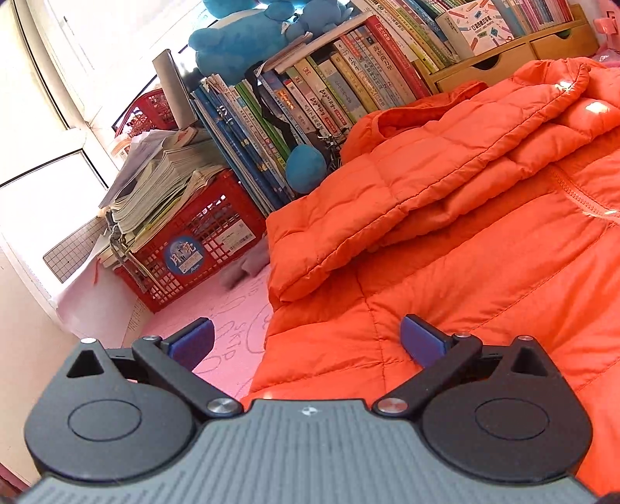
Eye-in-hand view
pixel (162,325) z-depth: 19.0 in
pixel (479,76) z-depth: 14.2 in
pixel (279,65) z-depth: 16.3 in
pixel (411,238) z-depth: 7.0 in
pixel (396,165) z-depth: 8.4 in
